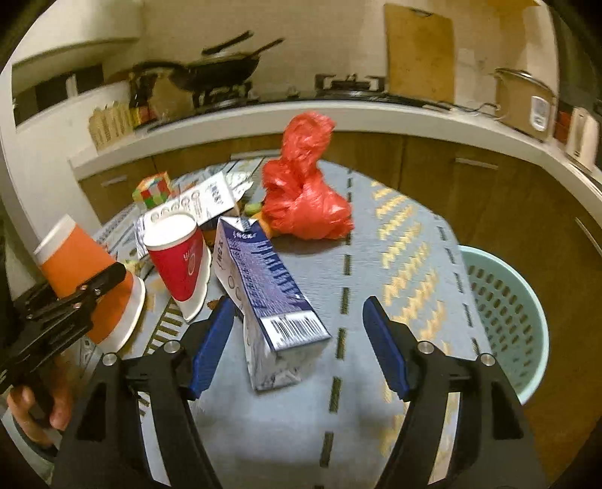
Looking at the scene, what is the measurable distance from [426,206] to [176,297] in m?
0.554

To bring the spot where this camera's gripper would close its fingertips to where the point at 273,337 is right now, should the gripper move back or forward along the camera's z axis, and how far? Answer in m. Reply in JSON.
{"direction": "back", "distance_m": 0.029}

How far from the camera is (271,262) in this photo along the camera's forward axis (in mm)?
137

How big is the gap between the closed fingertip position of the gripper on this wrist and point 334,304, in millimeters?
66

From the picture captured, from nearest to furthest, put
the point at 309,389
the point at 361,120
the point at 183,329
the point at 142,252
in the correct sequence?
the point at 309,389
the point at 183,329
the point at 142,252
the point at 361,120

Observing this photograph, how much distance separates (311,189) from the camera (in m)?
0.217

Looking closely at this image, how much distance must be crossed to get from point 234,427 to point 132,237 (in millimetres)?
327

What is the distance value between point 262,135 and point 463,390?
48.5cm

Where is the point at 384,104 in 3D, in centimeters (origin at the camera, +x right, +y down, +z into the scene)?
(17.7, -29.3, 39.7)

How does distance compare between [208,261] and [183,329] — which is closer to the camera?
[183,329]

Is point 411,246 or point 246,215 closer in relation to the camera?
point 411,246

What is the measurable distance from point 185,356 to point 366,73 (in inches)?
41.40

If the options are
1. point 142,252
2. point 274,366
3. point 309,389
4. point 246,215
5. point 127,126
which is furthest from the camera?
point 127,126

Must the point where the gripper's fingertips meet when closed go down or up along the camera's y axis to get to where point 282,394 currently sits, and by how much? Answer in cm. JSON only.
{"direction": "down", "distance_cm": 6.7}

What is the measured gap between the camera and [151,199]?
321 millimetres

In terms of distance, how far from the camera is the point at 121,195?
542mm

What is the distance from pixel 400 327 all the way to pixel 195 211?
0.730 ft

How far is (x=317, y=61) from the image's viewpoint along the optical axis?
2.375 ft

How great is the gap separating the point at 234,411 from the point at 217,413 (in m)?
0.013

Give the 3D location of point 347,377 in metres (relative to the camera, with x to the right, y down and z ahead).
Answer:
(0.033, 0.092, 0.141)

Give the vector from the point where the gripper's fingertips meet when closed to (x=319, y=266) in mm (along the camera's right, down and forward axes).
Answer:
(17, -16, 93)

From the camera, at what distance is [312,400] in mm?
131

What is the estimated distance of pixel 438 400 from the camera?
4.7 centimetres

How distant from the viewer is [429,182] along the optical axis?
46.5 cm

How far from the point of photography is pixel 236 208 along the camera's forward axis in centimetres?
23.4

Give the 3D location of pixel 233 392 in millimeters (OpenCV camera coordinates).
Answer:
(-48, 107, 139)

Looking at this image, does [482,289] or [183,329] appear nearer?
[183,329]
